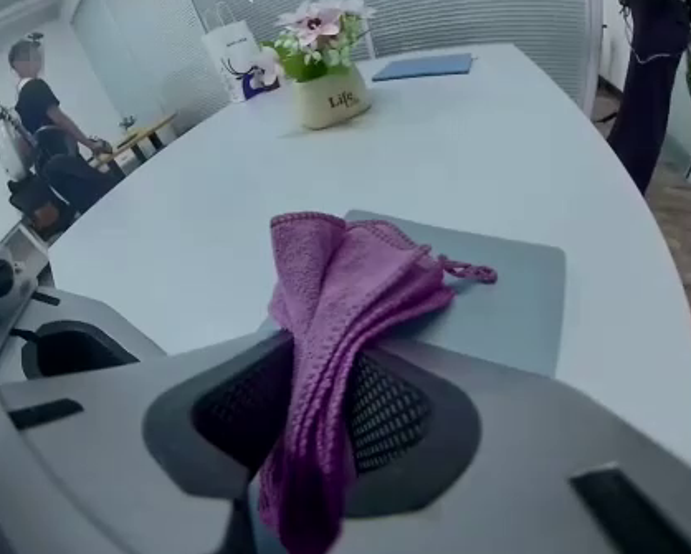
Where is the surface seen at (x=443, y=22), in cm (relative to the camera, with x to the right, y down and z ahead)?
(50.4, -111.7, 74.0)

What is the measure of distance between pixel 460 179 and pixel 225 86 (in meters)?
0.96

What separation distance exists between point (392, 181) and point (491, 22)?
49.96 inches

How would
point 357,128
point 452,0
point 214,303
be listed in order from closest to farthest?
1. point 214,303
2. point 357,128
3. point 452,0

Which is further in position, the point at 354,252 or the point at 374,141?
the point at 374,141

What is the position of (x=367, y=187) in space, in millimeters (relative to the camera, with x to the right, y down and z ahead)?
(22, -82, 223)

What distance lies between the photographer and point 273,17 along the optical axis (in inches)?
34.61

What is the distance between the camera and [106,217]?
379 millimetres

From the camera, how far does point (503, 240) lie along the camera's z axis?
142mm

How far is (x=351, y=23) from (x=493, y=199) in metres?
0.30

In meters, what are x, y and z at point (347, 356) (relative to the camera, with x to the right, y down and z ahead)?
(0.001, 0.030, 0.095)

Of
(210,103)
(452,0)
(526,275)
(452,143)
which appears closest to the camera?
(526,275)

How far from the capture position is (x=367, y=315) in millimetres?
102

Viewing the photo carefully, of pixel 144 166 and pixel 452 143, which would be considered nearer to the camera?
pixel 452 143

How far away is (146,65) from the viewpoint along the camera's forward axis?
1313 mm

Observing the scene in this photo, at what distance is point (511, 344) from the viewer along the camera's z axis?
112 mm

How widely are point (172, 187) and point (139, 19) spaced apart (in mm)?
2425

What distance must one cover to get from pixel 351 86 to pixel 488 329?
0.37 m

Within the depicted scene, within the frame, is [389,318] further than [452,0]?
No

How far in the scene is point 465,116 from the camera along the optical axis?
0.26 metres

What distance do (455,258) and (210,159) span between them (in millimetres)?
460

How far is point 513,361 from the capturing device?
0.11 m

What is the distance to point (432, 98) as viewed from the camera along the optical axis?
0.32 meters
